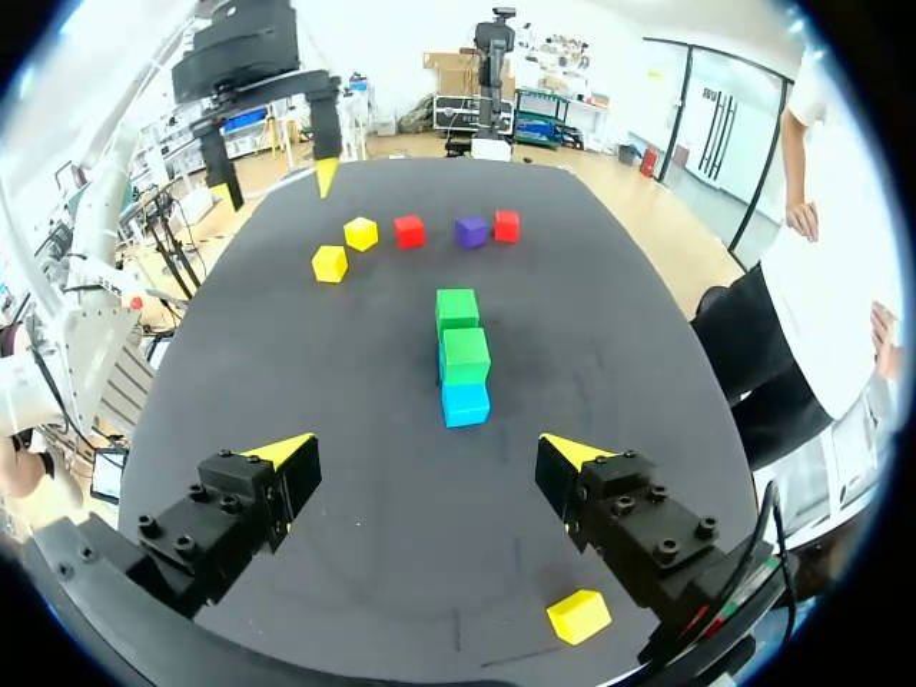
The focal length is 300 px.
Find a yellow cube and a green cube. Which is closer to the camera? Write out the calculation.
Yellow cube: at (329, 264), depth ≈ 31.3 cm
Green cube: at (465, 365), depth ≈ 20.0 cm
Depths: 20.0 < 31.3
Answer: green cube
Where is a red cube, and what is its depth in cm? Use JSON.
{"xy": [408, 228], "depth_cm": 35.7}
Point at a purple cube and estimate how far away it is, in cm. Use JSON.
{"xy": [473, 229], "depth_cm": 35.6}
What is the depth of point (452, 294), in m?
0.24
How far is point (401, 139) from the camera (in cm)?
305.6
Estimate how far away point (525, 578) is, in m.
0.15
